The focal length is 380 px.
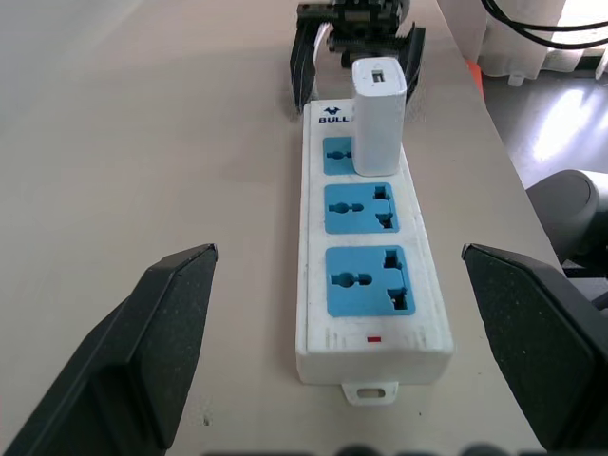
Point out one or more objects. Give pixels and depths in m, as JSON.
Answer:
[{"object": "white charger", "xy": [377, 115], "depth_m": 0.162}]

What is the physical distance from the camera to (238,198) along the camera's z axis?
237mm

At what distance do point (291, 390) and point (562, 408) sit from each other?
10.8cm

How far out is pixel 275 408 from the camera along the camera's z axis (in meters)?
0.149

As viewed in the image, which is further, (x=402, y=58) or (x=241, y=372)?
(x=402, y=58)

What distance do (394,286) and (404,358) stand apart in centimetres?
2.7

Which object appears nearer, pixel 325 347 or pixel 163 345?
pixel 163 345

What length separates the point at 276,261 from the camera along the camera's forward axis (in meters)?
0.201

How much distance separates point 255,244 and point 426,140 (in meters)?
0.148

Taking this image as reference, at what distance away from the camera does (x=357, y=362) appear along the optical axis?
13.4cm

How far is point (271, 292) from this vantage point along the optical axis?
0.616 ft

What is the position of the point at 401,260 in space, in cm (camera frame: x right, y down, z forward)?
(3.9, 1.3, 15.1)

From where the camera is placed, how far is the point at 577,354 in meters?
0.061

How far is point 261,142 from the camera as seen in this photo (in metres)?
0.276

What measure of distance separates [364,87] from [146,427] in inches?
5.70

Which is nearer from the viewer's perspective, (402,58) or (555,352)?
(555,352)

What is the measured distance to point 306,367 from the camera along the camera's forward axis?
0.139 meters

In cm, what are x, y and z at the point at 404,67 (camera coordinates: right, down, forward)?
(6.7, -10.9, 25.1)
